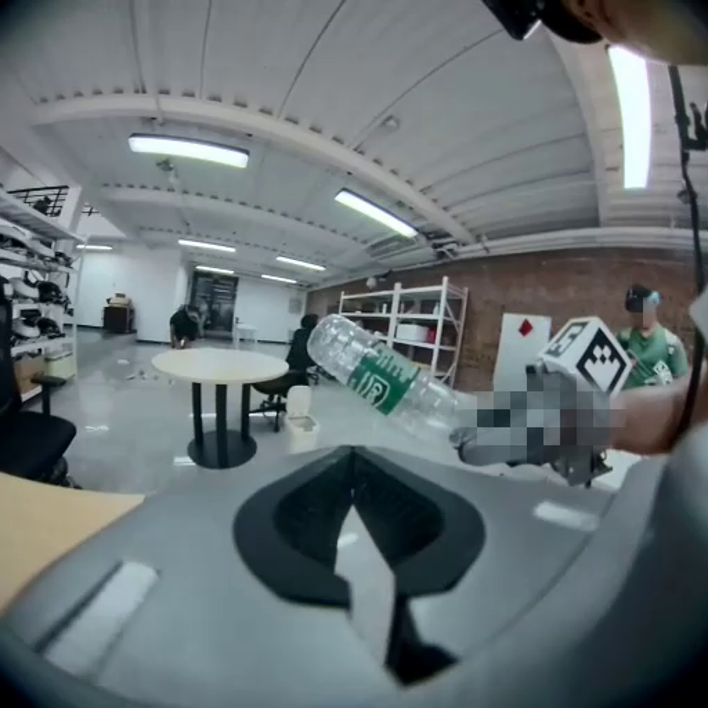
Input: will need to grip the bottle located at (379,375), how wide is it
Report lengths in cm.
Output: Roughly 5.3 centimetres.
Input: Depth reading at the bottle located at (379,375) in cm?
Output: I'd say 18.1 centimetres.
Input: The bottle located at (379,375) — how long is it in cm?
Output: I'd say 16.2 centimetres.
